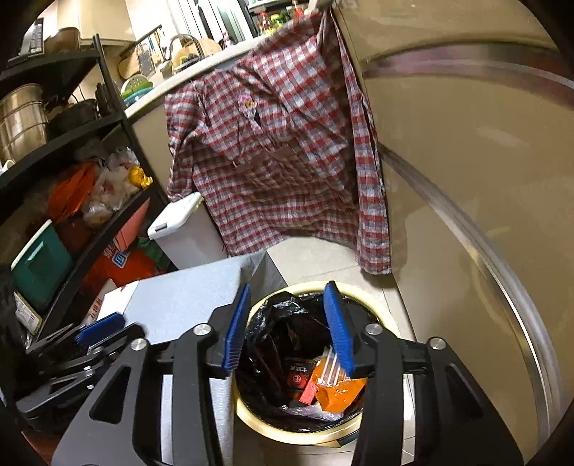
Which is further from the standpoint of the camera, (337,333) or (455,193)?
(455,193)

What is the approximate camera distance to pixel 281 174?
30.99 inches

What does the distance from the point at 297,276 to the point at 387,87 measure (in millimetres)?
694

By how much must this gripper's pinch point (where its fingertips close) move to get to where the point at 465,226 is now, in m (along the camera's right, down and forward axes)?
(0.190, -0.046, 0.050)

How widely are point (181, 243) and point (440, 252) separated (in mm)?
795

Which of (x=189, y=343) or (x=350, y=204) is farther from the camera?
(x=350, y=204)

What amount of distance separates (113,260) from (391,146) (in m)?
0.902

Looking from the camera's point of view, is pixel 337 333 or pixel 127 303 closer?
pixel 337 333

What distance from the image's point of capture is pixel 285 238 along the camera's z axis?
1.010 m

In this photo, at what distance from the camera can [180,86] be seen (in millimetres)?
634

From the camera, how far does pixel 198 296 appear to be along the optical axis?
420mm

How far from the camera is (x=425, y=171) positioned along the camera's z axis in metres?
0.243

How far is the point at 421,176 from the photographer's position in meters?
0.260

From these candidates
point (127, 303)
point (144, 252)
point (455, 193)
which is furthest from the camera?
point (144, 252)

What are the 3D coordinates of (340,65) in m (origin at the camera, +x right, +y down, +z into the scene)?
(0.125, -0.392, 0.386)

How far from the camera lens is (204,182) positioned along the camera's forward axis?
33.23 inches

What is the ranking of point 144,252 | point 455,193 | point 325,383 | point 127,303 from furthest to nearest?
point 144,252, point 127,303, point 325,383, point 455,193

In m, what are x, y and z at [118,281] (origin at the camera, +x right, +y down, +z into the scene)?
(-0.607, 0.169, 0.613)

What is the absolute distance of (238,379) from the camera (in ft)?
0.937

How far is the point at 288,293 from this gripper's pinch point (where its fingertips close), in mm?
246

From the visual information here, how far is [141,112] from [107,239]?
1.781 ft

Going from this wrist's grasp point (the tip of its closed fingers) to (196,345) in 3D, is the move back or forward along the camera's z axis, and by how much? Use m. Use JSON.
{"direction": "back", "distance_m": 0.061}

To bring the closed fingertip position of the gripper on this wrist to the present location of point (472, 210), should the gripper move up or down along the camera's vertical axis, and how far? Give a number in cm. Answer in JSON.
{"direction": "up", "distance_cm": 6.0}

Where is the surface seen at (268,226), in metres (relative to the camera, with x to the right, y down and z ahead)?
(-0.082, -0.038, 0.996)

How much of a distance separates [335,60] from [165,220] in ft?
2.471

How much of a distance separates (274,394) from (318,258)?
57.6 cm

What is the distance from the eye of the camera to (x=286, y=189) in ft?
2.774
